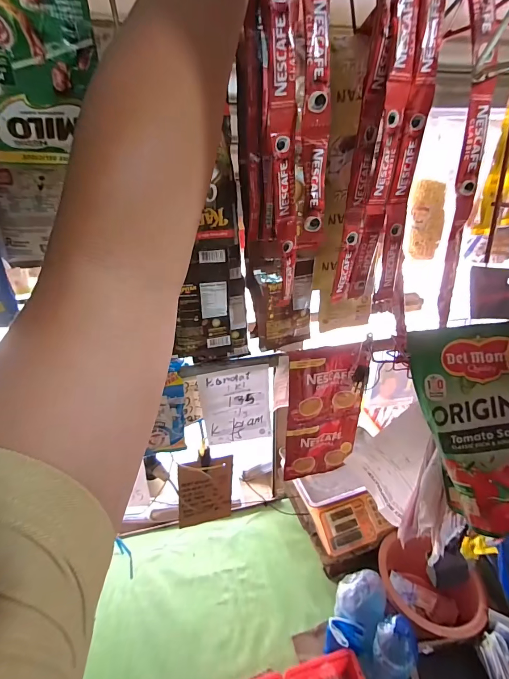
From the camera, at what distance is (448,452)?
0.266 meters

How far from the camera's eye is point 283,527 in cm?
117.5

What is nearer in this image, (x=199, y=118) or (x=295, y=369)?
(x=199, y=118)

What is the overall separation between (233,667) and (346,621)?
0.322m

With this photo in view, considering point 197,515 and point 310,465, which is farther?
point 197,515

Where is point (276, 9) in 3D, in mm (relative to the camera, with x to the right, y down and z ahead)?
(16, -240, 239)

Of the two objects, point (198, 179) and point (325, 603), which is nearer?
point (198, 179)

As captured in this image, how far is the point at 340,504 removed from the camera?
96.2 cm

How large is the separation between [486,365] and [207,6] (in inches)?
11.47

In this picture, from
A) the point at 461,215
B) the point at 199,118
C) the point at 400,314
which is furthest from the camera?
the point at 400,314

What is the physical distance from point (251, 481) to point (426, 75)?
1.558 meters

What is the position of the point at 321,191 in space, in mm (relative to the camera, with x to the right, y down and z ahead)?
(60, -133, 295)

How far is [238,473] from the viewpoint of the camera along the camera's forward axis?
4.909ft

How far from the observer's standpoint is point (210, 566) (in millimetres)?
1095

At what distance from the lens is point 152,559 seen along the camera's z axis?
111.1 cm

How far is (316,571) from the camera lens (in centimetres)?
106.5

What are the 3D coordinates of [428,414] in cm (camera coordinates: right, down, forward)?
(14.3, 6.2, 27.0)

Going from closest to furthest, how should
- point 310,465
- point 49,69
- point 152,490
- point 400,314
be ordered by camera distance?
1. point 49,69
2. point 400,314
3. point 310,465
4. point 152,490

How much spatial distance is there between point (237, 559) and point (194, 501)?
0.419 m

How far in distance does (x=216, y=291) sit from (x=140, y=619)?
1.061 meters

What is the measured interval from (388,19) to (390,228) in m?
0.165

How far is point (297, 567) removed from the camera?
3.488 ft

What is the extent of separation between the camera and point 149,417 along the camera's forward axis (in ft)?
0.542
